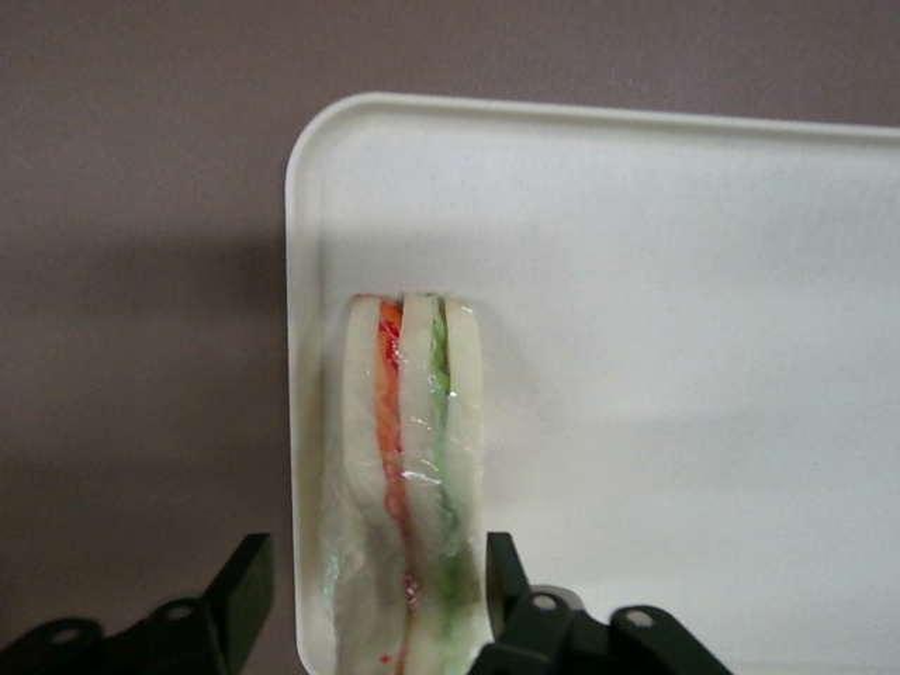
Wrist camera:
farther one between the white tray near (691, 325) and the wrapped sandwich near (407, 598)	white tray
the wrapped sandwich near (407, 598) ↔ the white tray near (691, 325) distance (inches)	6.2
